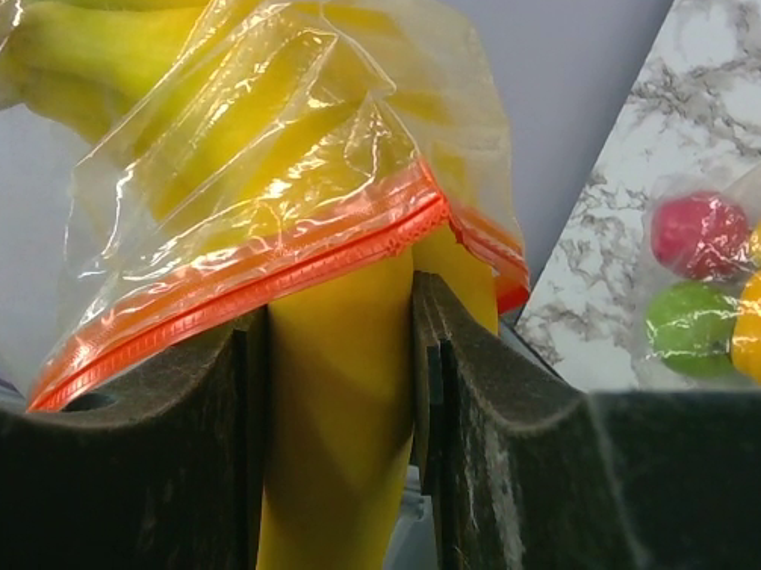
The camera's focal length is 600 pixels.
* **left or right from the jaws to the bag at pixel x=156, y=130:** Left.
* **the bag at pixel x=156, y=130 depth along approach from the jaw tips:** 21 mm.
